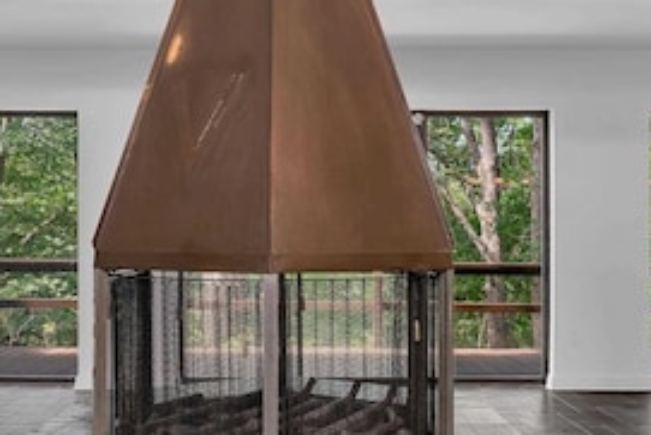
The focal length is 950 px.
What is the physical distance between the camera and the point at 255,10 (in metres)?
2.62

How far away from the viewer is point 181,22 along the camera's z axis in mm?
2799

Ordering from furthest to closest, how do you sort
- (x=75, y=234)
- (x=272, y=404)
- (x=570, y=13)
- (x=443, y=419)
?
1. (x=75, y=234)
2. (x=570, y=13)
3. (x=443, y=419)
4. (x=272, y=404)

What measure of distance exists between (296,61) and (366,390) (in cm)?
108

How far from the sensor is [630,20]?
5.94 meters

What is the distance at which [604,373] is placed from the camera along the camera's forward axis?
682cm

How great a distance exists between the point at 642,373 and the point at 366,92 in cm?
489

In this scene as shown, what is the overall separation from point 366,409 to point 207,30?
3.99 feet

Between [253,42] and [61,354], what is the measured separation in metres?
4.84

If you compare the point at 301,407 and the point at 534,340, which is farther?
the point at 534,340

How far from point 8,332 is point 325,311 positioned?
4654mm

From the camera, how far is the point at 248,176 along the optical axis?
2.45m

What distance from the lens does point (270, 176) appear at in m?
2.42

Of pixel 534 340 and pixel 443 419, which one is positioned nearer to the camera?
pixel 443 419

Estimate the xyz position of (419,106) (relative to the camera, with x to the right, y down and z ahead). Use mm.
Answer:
(669, -788, 6914)

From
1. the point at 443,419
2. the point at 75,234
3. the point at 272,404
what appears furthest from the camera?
the point at 75,234

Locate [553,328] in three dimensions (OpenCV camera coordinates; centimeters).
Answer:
(164, 80, 688)

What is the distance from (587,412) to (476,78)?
2.49 meters

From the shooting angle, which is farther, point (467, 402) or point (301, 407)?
point (467, 402)

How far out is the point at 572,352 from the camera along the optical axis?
6.85 metres

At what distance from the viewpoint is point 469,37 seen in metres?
6.46

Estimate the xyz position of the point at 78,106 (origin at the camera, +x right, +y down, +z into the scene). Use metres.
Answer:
(-1.78, -0.79, 6.78)

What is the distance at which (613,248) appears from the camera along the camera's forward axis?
6.88 metres
